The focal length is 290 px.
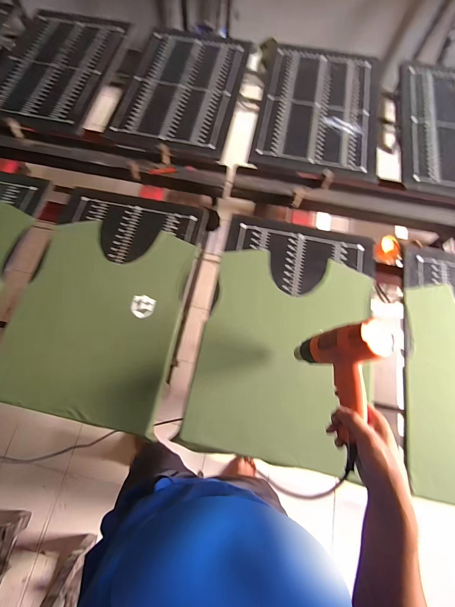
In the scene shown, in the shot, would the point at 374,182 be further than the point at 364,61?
No

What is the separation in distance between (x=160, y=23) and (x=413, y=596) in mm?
3043

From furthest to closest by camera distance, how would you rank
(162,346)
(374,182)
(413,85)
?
(413,85)
(374,182)
(162,346)

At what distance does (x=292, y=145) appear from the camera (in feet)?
3.580

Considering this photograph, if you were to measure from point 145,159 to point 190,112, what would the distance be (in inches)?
10.26

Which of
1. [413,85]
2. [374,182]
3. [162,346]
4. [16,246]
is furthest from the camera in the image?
[413,85]

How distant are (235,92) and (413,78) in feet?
2.142

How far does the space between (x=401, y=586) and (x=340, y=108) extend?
4.087ft

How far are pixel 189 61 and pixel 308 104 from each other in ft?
1.569

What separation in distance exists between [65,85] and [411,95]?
4.052ft

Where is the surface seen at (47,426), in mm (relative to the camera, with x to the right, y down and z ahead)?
(-998, 683, 1540)

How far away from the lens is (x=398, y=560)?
1.215 ft

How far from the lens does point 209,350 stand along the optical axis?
0.702m

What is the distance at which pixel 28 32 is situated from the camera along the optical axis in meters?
1.185

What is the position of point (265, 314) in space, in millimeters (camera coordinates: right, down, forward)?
(95, 31, 740)

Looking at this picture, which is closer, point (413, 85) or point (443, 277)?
point (443, 277)

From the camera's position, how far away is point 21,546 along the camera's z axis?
1.247 meters

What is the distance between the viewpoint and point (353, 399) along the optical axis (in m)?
0.459

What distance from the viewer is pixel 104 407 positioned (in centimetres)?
63.2

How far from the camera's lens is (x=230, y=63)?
3.592 ft

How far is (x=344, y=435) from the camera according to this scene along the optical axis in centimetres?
43.8

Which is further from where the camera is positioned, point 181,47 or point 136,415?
point 181,47

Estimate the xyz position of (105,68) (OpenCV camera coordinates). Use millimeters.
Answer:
(-459, -878, 1073)
